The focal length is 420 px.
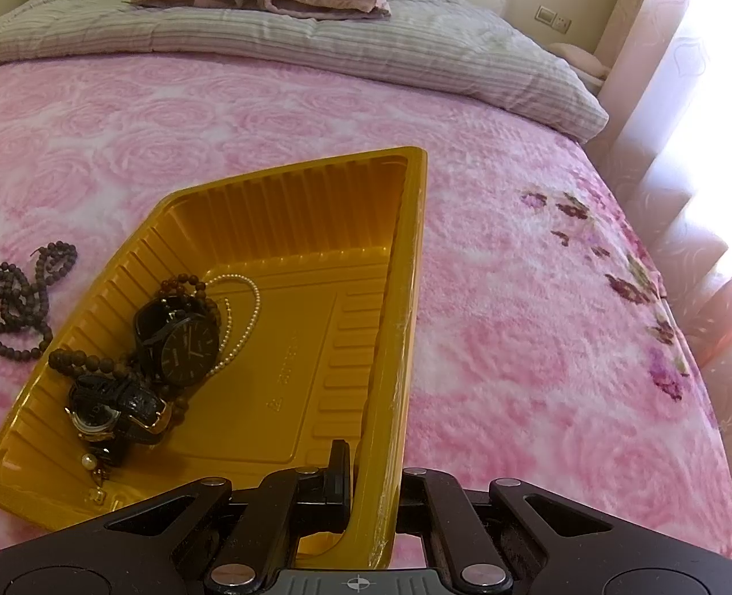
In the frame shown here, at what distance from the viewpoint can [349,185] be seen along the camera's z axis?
290 millimetres

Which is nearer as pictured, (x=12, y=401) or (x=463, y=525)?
(x=463, y=525)

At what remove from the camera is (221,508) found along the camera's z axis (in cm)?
7.3

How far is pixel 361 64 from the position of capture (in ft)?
2.170

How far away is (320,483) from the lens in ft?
0.287

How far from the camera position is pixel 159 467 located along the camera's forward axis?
196mm

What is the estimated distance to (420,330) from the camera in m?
0.320

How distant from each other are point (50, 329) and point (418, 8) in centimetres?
86.7

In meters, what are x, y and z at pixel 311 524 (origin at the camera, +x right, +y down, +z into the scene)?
(-0.011, 0.047, 0.080)

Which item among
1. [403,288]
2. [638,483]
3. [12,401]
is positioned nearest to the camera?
[403,288]

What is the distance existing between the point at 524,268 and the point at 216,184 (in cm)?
29.3

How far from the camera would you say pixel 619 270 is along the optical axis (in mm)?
447

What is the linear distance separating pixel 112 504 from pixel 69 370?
0.077 meters

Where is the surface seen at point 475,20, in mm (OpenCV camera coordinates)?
(252, -651, 815)

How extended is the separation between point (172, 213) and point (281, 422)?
20.3cm

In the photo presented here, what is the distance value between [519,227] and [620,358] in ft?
0.606

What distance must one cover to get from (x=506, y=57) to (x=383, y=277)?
0.633 m

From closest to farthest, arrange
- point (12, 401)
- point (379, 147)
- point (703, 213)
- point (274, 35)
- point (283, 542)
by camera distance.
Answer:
point (283, 542) < point (12, 401) < point (379, 147) < point (274, 35) < point (703, 213)

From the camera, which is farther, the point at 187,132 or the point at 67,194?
the point at 187,132

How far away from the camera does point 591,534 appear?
58mm

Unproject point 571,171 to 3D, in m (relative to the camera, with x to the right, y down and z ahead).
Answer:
(0.335, -0.214, 0.624)

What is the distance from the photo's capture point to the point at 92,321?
22.4 centimetres
